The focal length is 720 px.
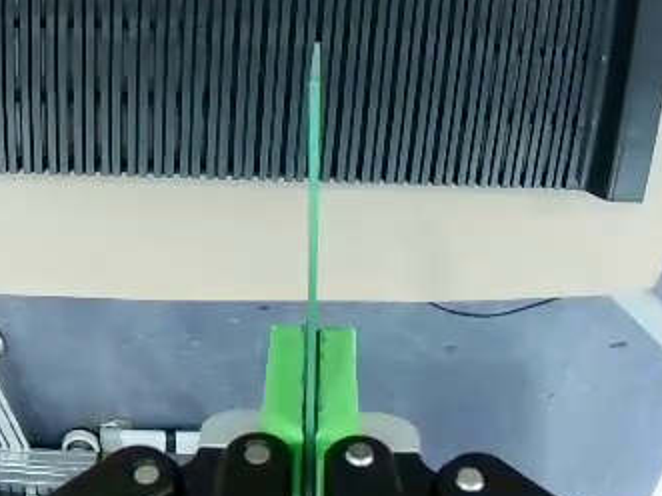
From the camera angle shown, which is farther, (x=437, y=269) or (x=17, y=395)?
(x=17, y=395)

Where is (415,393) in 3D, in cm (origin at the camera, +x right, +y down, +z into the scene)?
(20.3, 35.2, 170.2)

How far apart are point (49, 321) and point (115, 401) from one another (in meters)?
0.247

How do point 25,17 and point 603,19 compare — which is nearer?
point 25,17

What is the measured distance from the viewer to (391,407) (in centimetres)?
170.7

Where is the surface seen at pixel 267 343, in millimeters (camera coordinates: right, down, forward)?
(-139, 209, 1555)

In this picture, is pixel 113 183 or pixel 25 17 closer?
pixel 25 17

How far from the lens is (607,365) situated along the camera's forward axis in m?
1.796

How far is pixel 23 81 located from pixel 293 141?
0.163m

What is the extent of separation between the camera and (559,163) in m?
0.457

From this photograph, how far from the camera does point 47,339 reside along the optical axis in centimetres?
146.1

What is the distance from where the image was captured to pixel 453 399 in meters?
1.731

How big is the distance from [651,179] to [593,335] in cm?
133.8

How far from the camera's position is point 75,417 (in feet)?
5.109

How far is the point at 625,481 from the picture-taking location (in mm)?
2033

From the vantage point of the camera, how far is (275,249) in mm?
471

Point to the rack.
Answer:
(277, 33)

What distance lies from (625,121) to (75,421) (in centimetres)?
145.8
